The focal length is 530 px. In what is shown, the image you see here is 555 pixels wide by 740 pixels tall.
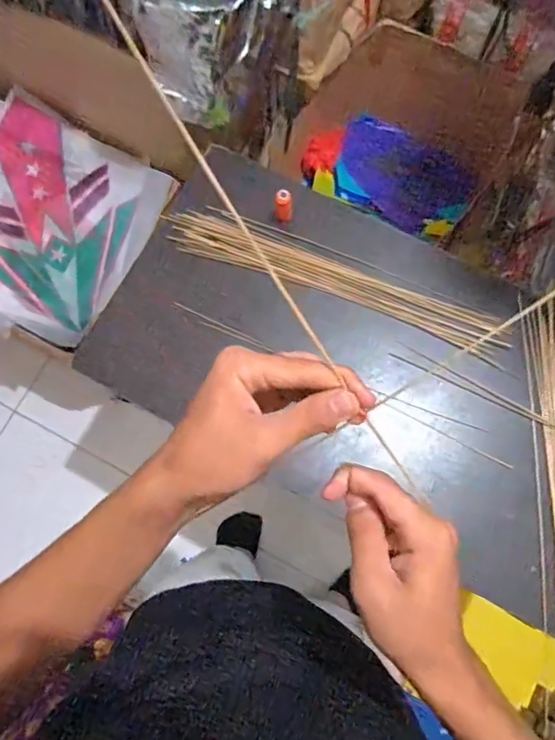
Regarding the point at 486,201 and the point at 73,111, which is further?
the point at 486,201

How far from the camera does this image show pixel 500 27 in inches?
54.27

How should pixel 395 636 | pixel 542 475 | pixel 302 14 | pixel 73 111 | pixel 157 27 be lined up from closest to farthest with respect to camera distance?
pixel 395 636 → pixel 542 475 → pixel 157 27 → pixel 302 14 → pixel 73 111

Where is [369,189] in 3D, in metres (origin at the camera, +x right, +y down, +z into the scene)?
(0.267, -0.522, 1.542)

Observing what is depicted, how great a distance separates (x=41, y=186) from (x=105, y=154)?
142 millimetres

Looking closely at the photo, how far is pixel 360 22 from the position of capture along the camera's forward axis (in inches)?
52.45

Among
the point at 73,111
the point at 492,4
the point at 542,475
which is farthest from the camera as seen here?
the point at 492,4

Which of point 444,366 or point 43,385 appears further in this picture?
point 43,385

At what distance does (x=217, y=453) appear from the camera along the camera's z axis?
0.322 m

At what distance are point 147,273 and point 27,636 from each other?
0.526 meters

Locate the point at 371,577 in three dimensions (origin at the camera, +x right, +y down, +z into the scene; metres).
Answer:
(0.059, 0.130, 0.335)

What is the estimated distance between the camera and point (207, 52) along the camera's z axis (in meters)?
0.780

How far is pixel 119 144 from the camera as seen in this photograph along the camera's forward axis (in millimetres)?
1088

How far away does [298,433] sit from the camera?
32.4 cm

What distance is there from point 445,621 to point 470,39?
1.579 metres

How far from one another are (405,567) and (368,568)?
0.90 inches

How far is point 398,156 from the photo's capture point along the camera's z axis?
4.954ft

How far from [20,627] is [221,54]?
0.774m

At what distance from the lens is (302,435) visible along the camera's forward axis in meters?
0.324

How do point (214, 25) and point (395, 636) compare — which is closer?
point (395, 636)

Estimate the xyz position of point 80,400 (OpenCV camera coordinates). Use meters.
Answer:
(-0.567, 0.089, 1.533)

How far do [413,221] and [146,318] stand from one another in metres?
1.083

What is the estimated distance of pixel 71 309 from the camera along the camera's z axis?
1.041 meters
